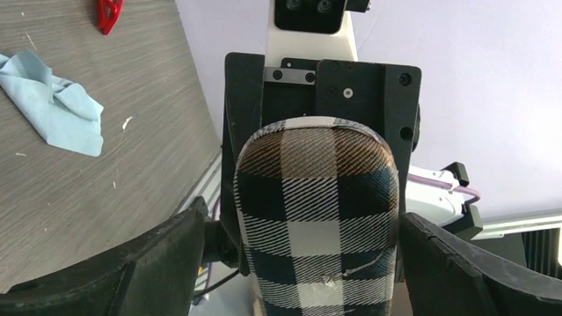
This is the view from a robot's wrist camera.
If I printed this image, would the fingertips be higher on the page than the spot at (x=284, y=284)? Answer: Yes.
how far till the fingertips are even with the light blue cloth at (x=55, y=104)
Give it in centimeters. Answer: The light blue cloth at (x=55, y=104): 20.5 cm.
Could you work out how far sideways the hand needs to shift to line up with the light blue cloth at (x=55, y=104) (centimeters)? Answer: About 24.4 cm left, I think.
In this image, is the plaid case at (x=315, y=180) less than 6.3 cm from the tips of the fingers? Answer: yes
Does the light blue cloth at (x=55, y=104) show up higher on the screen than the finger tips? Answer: Yes.
